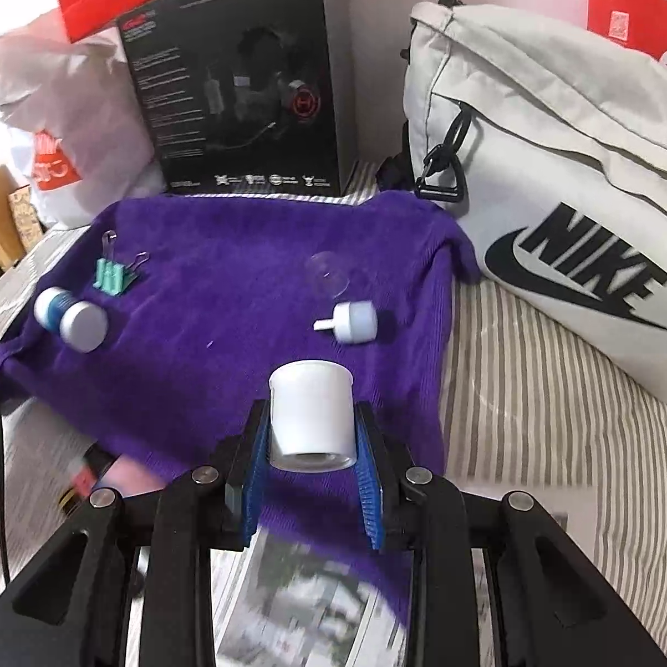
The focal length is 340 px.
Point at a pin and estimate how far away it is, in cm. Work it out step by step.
Position in the image: (352, 324)
Opposite edges: (313, 324), (377, 322)
Apparent size = sqrt((377 - 313)^2 + (324 - 322)^2) = 64 px
Actual size ≈ 3.7 cm
Distance = focal length * actual size / apparent size = 340 * 3.7 / 64 = 19.7 cm
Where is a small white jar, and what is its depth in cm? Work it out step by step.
Position in the image: (312, 418)
Opposite edges: (270, 417), (353, 415)
Apparent size = sqrt((353 - 270)^2 + (417 - 415)^2) = 83 px
Actual size ≈ 2.7 cm
Distance = focal length * actual size / apparent size = 340 * 2.7 / 83 = 11.1 cm
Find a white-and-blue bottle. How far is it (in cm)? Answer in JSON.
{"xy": [71, 319], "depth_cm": 20.2}
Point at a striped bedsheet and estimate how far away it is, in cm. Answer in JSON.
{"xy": [527, 390], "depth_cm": 17.5}
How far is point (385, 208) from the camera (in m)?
0.233
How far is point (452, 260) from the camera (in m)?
0.201
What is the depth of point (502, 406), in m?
0.172
